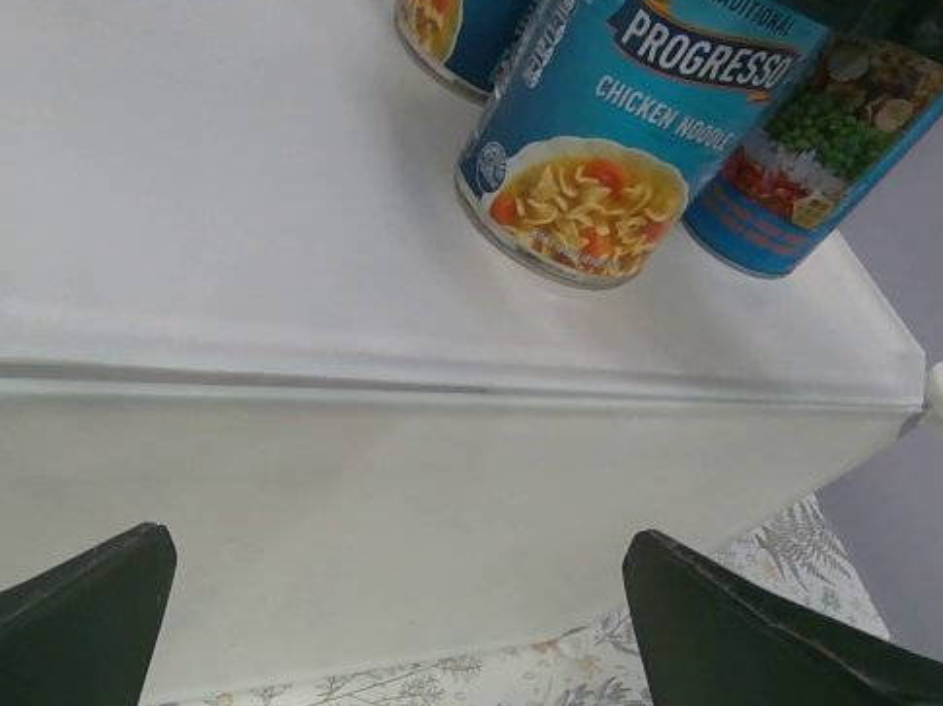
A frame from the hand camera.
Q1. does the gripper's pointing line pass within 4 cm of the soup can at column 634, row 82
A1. no

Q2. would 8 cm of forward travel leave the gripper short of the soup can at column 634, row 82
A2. yes

